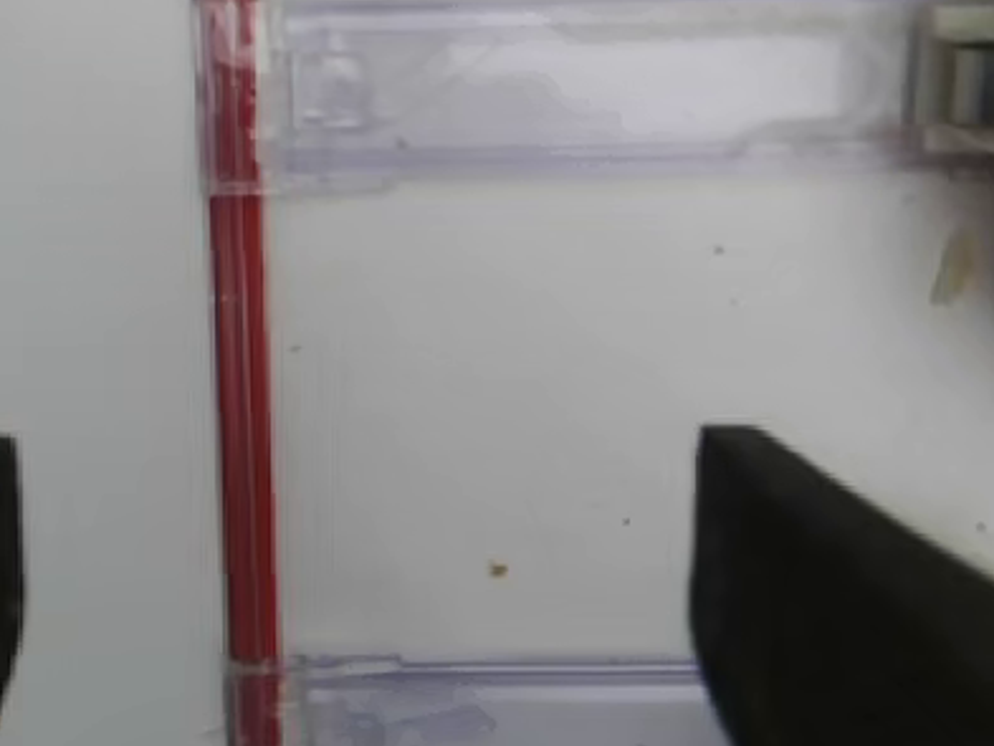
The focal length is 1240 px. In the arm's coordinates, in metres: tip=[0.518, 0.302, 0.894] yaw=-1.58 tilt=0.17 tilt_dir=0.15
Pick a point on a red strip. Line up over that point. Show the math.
Red strip: pixel (226, 266)
Spot straight below the gripper: (366, 240)
Error right in the image ≈ -0.028 m
Error up in the image ≈ -0.005 m
Image right, in the arm's axes = (cos(yaw), sin(yaw)) = (cos(-1.58), sin(-1.58)) = (-0.009, -1.000)
Image up, in the arm's axes = (-sin(yaw), cos(yaw)) = (1.000, -0.009)
Move = error right · image right + error up · image up = -0.028 · (-0.009, -1.000) + (-0.005) · (1.000, -0.009) = (-0.005, 0.028) m
New position = tip + move = (0.518, 0.302) + (-0.005, 0.028) = (0.513, 0.330) m
Length of the move = √((-0.005)² + 0.028²) = 0.028 m
Already lined up (within 0.02 m)? 0.028 ≥ 0.02, so no
